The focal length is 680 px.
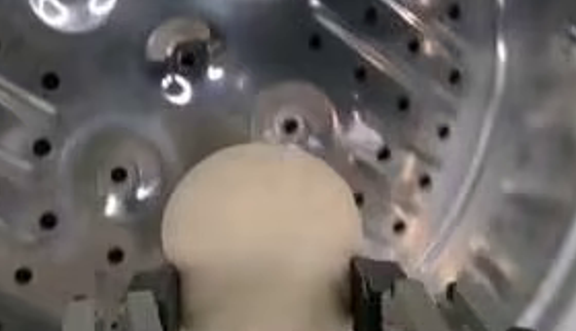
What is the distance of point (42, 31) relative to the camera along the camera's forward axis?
0.768 feet

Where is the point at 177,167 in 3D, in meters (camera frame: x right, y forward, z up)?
(-0.042, 0.256, -0.001)

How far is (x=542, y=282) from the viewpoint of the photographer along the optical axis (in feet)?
0.793

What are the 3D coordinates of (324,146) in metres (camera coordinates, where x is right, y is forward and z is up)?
(0.014, 0.278, 0.008)

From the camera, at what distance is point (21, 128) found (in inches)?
9.33

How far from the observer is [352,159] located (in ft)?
0.931

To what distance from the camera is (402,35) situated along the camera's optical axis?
28.4cm

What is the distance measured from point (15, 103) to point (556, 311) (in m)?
0.200

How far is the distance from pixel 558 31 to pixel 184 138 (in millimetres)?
153

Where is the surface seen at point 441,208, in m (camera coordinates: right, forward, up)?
(0.065, 0.299, -0.018)

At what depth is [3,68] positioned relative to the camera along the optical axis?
23.2cm

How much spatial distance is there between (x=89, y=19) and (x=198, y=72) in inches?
1.76

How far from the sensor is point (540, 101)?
0.279m

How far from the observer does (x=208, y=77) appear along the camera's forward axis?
0.256m

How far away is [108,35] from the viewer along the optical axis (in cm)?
24.2

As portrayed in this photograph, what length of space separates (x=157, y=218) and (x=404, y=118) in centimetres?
11.1

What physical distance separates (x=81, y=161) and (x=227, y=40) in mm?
71

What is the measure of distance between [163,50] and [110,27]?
21mm
